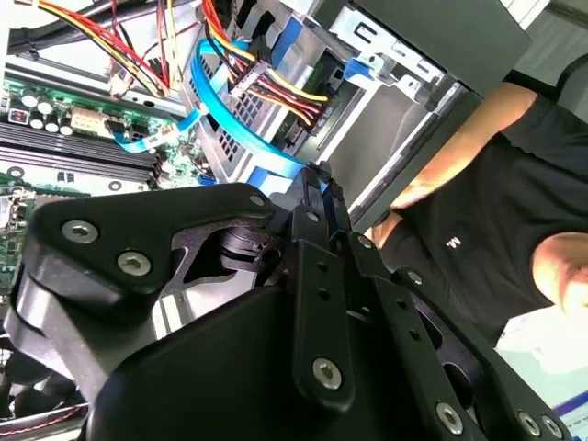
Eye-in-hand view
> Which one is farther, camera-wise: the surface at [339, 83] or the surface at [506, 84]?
the surface at [506, 84]
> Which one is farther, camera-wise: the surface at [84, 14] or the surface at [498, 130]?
the surface at [498, 130]
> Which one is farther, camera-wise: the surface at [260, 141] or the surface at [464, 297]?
the surface at [464, 297]
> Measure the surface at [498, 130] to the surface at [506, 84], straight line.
roughly 9.3 centimeters
